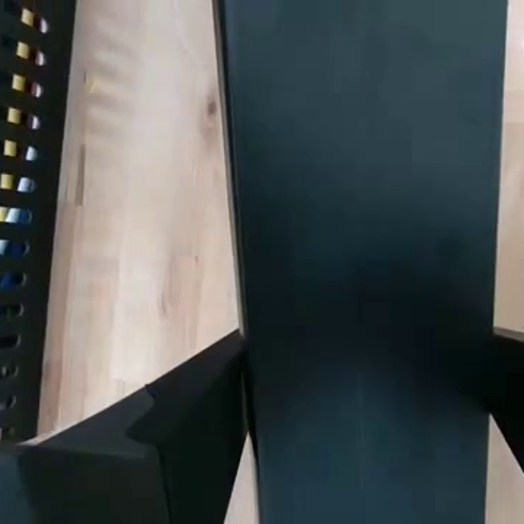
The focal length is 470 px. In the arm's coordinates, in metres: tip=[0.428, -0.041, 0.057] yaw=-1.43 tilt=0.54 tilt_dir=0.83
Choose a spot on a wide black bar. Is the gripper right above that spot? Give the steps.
Wide black bar: at (361, 249)
Spot straight below the gripper: (366, 345)
Offset right in the picture ~ 0.006 m
Offset up in the picture ~ 0.020 m
Picture right, in the arm's axes = (cos(yaw), sin(yaw)) = (cos(-1.43), sin(-1.43)) = (0.140, -0.990)
Picture up, in the arm's axes = (-sin(yaw), cos(yaw)) = (0.990, 0.140)
Move = offset right * picture right + offset up * picture up = 0.006 * (0.140, -0.990) + 0.020 * (0.990, 0.140) = (0.021, -0.003) m
New position = tip + move = (0.428, -0.041) + (0.021, -0.003) = (0.449, -0.044) m
Distance to move = sqrt(0.021**2 + (-0.003)**2) = 0.021 m
Lined up (within 0.02 m)? 0.021 >= 0.02, so no
